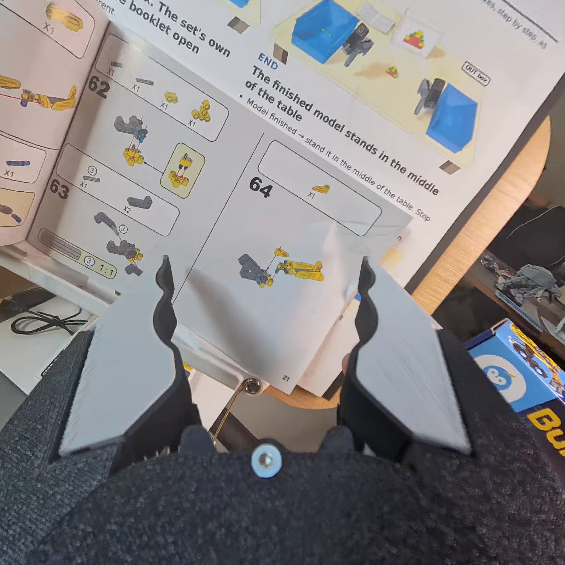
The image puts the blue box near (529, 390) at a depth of 24.6 cm.
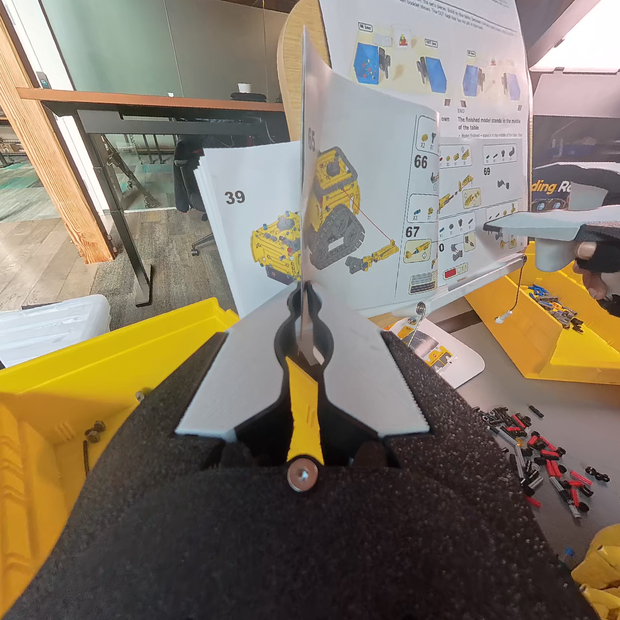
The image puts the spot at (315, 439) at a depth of 25.1 cm.
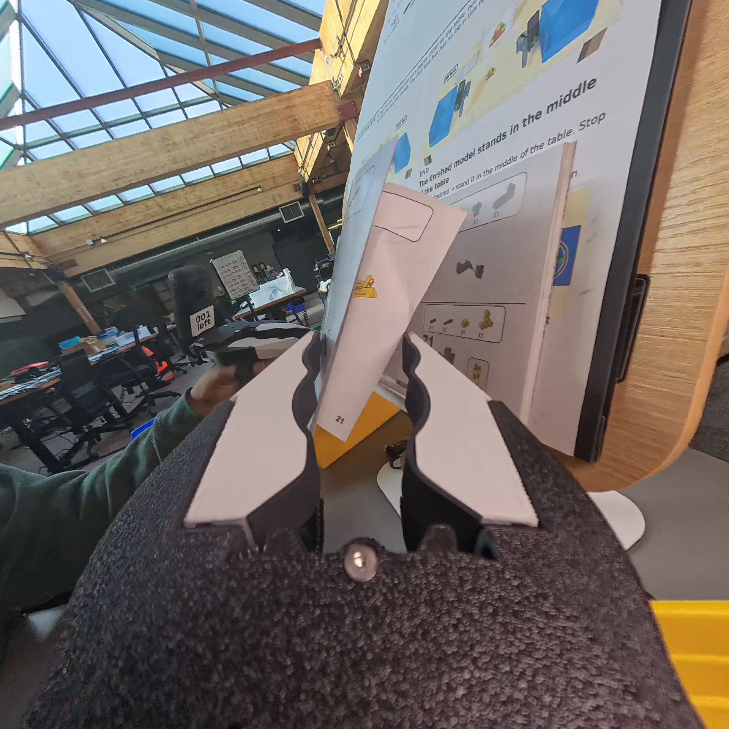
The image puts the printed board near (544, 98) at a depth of 13.3 cm.
